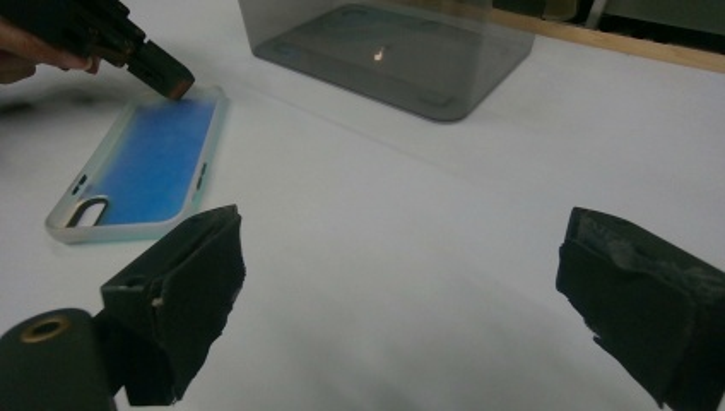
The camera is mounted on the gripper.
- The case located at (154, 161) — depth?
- 9.6 in.
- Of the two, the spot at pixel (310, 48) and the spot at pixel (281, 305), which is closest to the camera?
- The spot at pixel (281, 305).
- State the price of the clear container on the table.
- I can't tell its price from the photo.
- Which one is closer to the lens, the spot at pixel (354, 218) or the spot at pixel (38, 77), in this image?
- The spot at pixel (354, 218).
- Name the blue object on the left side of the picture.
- A phone case
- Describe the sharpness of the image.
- Somewhat soft and grainy
